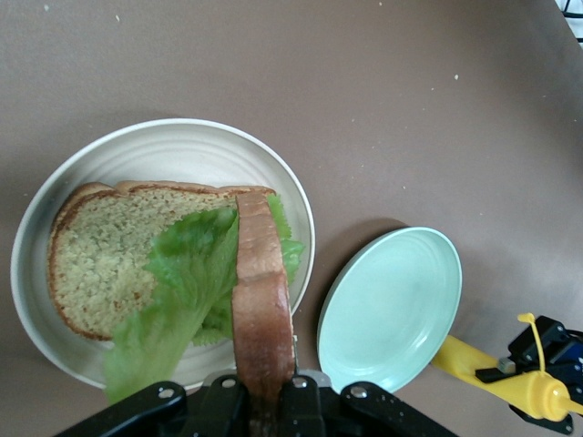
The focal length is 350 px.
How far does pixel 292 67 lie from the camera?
0.891 feet

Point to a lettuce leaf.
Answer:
[178,292]

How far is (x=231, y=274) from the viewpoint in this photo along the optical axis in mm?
207

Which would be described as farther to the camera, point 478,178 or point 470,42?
point 478,178

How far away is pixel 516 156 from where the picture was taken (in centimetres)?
45.1

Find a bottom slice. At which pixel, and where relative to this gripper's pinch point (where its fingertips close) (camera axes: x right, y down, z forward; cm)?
(108, 260), offset (-10.6, -3.8, 5.6)

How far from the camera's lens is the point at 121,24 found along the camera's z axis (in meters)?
0.211

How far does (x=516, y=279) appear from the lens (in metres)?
0.537

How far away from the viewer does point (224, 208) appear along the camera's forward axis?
0.795 ft

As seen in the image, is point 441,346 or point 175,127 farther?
point 441,346

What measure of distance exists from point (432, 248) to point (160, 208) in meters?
0.294

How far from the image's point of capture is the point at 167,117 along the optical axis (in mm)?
239

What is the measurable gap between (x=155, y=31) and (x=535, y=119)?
0.460 m

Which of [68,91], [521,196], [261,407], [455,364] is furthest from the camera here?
[521,196]

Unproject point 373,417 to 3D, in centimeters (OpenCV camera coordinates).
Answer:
(2.2, 5.4, 9.8)

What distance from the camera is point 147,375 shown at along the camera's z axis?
8.05 inches

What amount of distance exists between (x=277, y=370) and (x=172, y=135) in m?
0.174

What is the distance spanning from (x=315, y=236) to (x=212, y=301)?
13.5cm

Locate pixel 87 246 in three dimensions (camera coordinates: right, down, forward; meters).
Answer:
(-0.125, 0.014, 0.212)
